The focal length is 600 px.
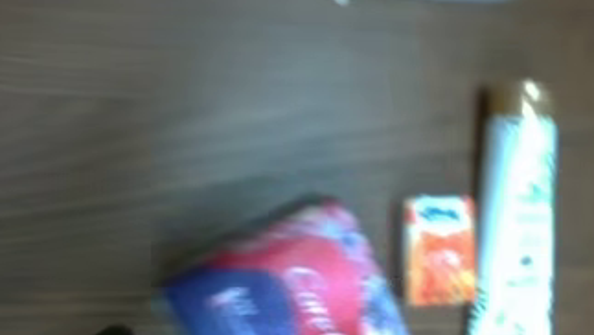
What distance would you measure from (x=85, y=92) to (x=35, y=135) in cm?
3.9

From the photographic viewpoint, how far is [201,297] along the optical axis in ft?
1.170

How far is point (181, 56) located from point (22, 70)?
0.307 ft

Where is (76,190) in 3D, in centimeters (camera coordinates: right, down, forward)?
(-13.5, 1.4, 39.8)

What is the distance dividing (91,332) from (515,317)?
0.290 meters

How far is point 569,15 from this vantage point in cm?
46.0

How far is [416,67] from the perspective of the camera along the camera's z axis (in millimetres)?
437

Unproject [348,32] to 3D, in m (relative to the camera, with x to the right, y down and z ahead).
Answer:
(0.038, -0.098, 0.428)

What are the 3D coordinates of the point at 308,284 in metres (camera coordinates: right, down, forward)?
(0.008, 0.070, 0.363)

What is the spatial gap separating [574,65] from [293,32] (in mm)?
233

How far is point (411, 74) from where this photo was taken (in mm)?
436

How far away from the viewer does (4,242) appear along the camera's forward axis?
0.392 metres

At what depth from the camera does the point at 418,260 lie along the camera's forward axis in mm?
408

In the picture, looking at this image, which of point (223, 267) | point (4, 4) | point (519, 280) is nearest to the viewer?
point (223, 267)

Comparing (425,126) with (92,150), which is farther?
(425,126)

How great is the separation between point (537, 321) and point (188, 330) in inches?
10.01

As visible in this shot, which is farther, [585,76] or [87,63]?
[585,76]

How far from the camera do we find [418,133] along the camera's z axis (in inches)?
17.22

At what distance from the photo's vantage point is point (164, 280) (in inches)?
16.03

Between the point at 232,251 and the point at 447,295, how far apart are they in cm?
15.6

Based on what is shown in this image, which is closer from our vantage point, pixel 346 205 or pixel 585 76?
pixel 346 205

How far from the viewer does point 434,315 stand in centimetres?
44.0

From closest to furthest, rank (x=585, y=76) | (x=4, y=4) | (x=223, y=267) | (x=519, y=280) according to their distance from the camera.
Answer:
1. (x=223, y=267)
2. (x=4, y=4)
3. (x=519, y=280)
4. (x=585, y=76)
